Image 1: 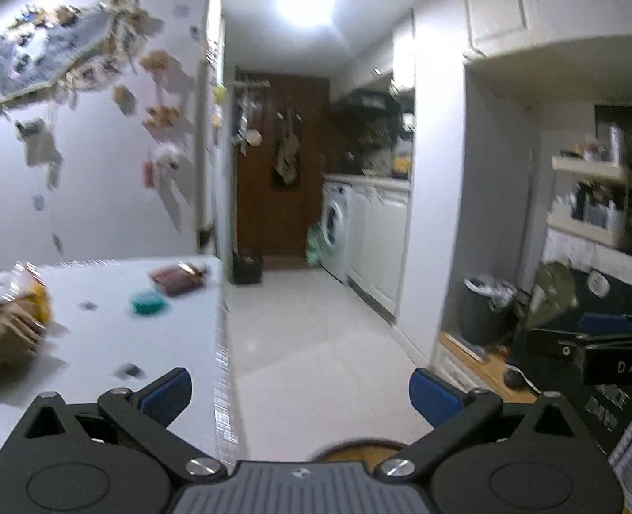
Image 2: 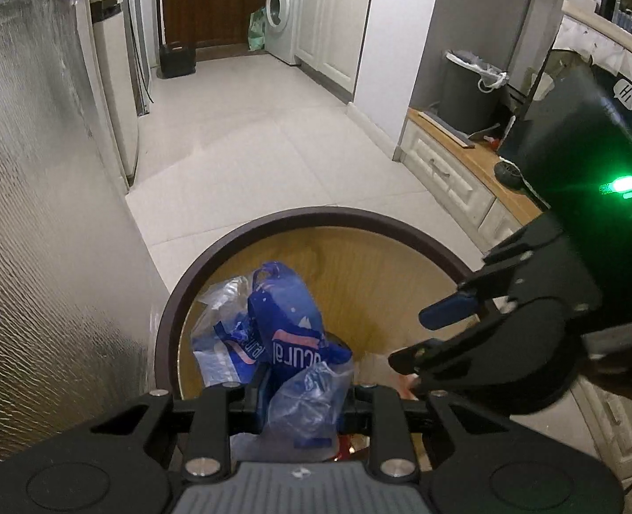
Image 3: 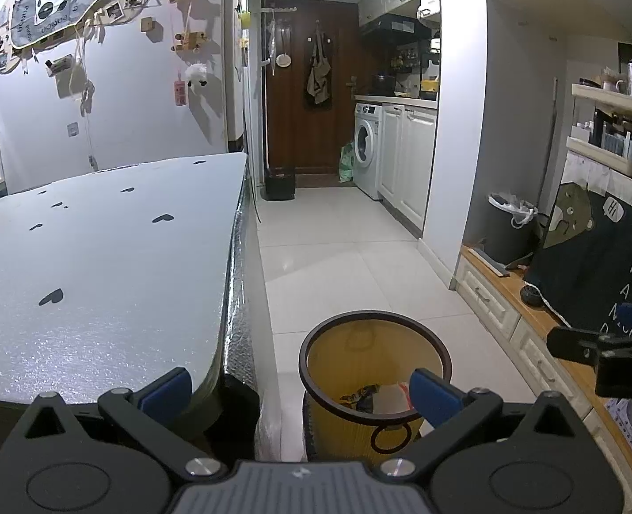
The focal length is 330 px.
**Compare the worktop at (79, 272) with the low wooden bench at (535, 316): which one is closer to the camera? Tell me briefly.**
That would be the worktop.

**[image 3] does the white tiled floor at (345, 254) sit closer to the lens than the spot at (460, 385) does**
No

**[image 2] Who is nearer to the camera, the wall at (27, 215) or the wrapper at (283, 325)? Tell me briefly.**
The wrapper, I think.

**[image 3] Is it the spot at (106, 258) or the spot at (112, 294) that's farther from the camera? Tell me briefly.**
The spot at (106, 258), it's more distant.

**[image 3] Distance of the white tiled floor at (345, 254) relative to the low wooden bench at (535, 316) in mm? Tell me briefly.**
Just about 1143 millimeters.

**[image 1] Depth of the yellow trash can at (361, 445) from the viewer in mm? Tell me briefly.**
I'd say 502 millimeters.

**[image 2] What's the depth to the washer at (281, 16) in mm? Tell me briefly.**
The depth is 1973 millimeters.

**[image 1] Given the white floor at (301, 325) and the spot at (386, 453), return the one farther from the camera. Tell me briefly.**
The white floor at (301, 325) is further away.

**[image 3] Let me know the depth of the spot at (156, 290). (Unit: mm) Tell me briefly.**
Roughly 230 millimeters from the viewpoint.

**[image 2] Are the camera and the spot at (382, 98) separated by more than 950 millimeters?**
Yes

